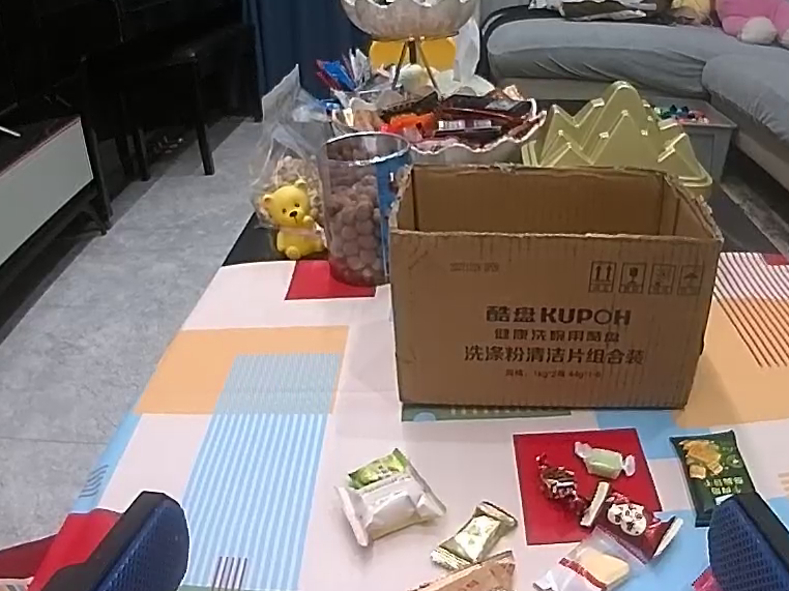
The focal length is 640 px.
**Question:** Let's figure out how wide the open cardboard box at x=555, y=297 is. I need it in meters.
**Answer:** I'd put it at 0.229m.

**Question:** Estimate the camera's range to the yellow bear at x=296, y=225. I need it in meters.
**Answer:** Looks like 0.716m.

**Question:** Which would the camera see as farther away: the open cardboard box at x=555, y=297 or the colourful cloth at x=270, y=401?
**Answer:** The colourful cloth.

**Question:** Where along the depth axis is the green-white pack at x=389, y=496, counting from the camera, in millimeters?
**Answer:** I'd estimate 395mm.

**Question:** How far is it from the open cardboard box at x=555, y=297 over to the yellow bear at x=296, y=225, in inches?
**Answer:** Close to 15.2in.

